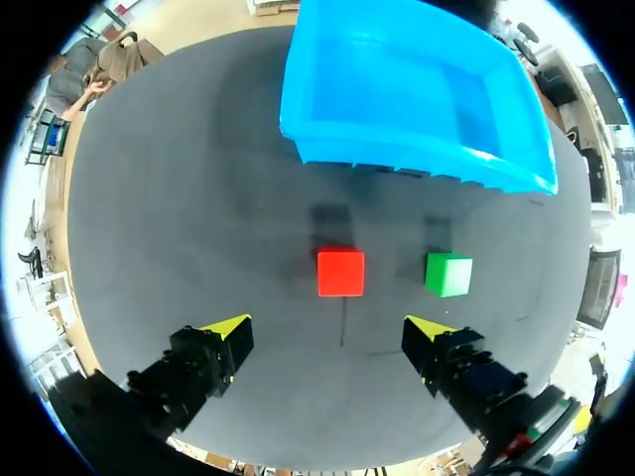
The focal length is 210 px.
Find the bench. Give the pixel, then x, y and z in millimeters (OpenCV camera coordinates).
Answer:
(180,198), at (-129, -38, 148)

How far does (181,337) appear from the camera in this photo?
6.2cm

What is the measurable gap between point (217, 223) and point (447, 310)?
220mm

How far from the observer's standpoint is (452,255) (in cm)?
15.0

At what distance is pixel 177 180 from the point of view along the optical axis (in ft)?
0.479

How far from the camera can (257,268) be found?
0.157 m

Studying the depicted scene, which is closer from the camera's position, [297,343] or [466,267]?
[466,267]

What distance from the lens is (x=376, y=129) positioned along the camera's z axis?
0.081 meters

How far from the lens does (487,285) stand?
169 millimetres

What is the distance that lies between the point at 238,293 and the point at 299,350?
7.2 cm

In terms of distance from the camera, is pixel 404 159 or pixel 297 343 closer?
pixel 404 159

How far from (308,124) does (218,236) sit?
11.7 cm

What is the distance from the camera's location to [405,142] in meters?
0.084

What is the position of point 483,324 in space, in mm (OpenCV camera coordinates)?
(178, 93, 174)

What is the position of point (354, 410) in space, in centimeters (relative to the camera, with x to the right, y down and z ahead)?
(3.1, 18.8, 17.7)

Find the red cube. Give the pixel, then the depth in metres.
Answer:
(339, 273), 0.131 metres

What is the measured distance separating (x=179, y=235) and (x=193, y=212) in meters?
0.026

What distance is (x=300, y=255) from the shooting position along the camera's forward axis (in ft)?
0.516
